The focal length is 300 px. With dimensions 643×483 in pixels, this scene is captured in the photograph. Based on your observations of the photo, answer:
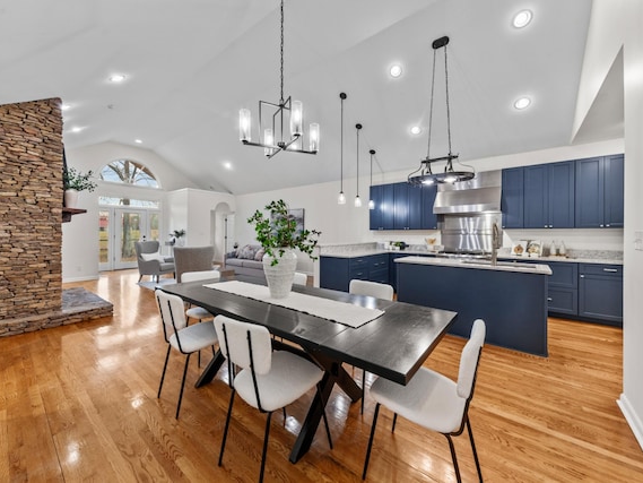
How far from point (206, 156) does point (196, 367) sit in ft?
22.4

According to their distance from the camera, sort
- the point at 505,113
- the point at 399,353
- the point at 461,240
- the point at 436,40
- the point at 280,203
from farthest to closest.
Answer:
the point at 461,240 > the point at 505,113 > the point at 436,40 > the point at 280,203 > the point at 399,353

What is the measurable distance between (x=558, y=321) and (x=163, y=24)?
573cm

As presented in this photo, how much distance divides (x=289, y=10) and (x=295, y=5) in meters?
0.11

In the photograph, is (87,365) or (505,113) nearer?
(87,365)

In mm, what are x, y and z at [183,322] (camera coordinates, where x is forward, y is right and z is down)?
(2041, -946, 557)

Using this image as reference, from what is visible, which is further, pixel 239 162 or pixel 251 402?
pixel 239 162

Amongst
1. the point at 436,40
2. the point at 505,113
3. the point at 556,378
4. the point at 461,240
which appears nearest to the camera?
the point at 556,378

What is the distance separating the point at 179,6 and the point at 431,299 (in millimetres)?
3791

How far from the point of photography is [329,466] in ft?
5.25

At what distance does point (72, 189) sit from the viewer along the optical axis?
429 centimetres

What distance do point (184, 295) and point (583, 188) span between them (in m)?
5.27

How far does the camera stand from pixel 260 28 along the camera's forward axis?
347cm

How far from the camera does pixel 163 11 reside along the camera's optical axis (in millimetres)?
2374

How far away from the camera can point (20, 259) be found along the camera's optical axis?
3.54 meters

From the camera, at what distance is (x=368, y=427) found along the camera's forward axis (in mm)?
1945

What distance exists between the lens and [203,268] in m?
5.79

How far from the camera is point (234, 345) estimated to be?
1.52 meters

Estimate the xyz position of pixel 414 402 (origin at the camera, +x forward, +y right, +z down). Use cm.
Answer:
(145, 45, 78)

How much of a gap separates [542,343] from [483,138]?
3358mm

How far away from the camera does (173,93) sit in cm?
534

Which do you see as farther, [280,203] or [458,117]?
[458,117]

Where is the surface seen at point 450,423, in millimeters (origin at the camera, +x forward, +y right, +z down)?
(1304, 558, 789)
